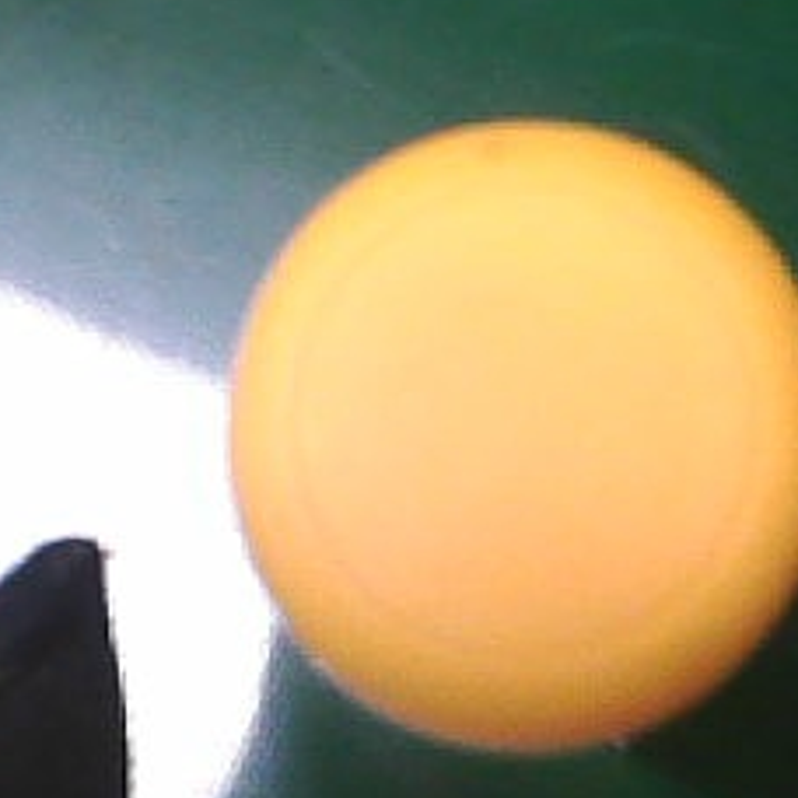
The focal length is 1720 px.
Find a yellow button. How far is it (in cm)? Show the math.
Position in the image: (540, 418)
Edges: (533, 124), (533, 750)
Size in pixels = 750 - 124 = 626 px
Real size ≈ 4.0 cm
Depth = focal length × real size / size in pixels = 1720 × 4.0 / 626 = 11.0 cm
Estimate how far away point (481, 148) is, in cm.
11.5
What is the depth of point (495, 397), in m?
0.108
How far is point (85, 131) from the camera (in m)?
0.189
